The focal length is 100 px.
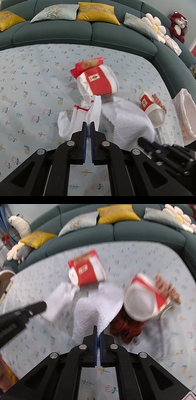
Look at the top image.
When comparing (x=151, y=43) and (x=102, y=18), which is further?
(x=151, y=43)

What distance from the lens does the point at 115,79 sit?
235 millimetres

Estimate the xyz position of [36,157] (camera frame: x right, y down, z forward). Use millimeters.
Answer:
(-46, 46, 53)

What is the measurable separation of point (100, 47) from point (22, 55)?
0.32m

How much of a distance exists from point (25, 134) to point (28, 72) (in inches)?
7.11

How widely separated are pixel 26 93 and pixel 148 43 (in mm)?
1045

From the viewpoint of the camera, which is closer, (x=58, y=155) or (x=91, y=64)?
(x=58, y=155)

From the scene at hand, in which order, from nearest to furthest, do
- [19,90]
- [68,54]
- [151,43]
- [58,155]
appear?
[58,155] → [19,90] → [68,54] → [151,43]

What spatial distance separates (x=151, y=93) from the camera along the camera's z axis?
0.30 metres

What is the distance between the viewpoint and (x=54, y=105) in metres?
0.20

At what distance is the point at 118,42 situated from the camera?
2.328ft

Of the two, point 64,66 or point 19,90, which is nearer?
point 19,90

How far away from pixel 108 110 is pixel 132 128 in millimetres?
62

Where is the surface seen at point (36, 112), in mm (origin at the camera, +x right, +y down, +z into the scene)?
(-136, 31, 182)

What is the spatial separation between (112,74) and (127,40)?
686 mm

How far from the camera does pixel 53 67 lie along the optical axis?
0.26 m

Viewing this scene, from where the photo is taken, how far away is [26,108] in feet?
0.58

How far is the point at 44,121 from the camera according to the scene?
17.8 centimetres

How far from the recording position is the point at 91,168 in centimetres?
15.2

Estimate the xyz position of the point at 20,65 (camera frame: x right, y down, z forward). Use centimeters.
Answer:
(-25.6, -11.4, 23.7)

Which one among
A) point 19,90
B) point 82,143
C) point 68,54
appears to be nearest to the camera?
point 82,143

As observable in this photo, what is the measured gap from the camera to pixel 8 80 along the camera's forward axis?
0.20 metres

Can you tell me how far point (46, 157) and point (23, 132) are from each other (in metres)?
0.15
